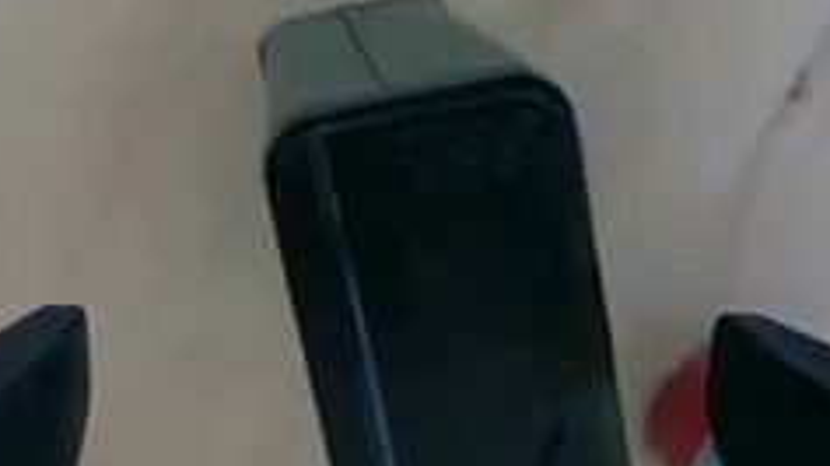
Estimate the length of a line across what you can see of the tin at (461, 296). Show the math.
True span ≈ 3.1 cm
Edges: (299, 331), (597, 268)
Apparent span = √((597 − 299)² + (331 − 268)²) = 305 px
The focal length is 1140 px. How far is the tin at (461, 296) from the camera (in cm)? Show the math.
Depth = focal length × true span / apparent span = 1140 × 3.1 / 305 = 11.6 cm
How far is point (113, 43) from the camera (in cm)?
18.8
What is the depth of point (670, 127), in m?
0.194
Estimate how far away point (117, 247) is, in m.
0.196
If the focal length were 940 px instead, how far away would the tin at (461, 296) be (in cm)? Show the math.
Depth = focal length × true span / apparent span = 940 × 3.1 / 305 = 9.6 cm
